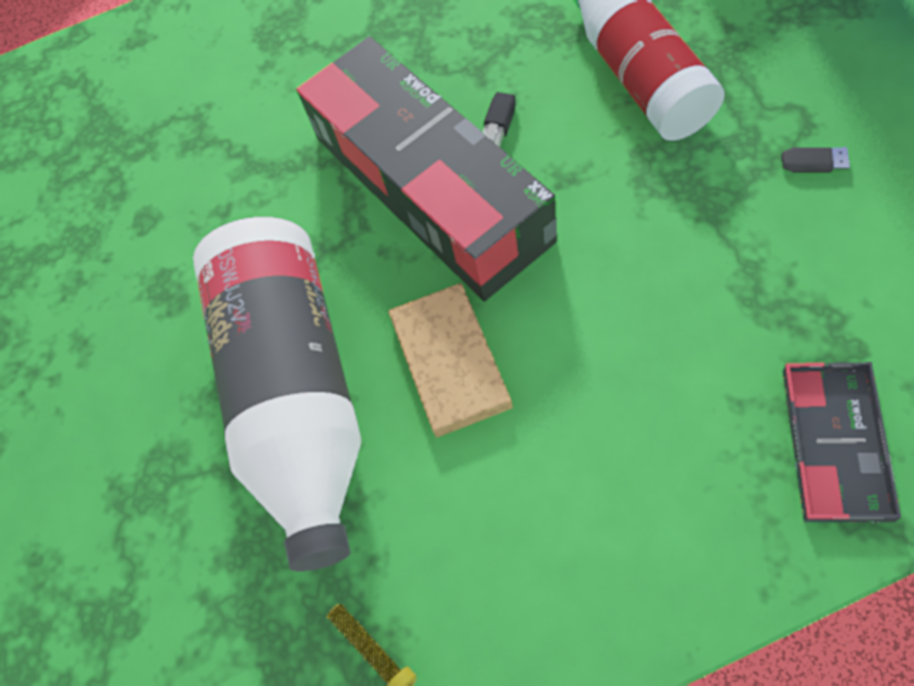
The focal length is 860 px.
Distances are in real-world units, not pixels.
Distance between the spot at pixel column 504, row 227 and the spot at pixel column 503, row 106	12 cm
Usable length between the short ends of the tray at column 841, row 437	8 cm
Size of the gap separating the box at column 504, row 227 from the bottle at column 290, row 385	5 cm
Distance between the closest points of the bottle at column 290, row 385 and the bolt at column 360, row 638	2 cm
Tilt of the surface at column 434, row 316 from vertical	90°
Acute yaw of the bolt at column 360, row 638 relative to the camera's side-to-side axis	45°
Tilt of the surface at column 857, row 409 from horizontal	0°
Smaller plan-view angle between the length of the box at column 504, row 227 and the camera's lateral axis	50°
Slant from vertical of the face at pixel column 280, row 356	73°
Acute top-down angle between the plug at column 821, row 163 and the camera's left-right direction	5°
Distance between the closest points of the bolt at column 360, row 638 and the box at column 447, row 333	10 cm
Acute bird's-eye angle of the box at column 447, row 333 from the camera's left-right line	70°
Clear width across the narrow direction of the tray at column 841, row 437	4 cm
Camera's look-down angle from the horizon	64°
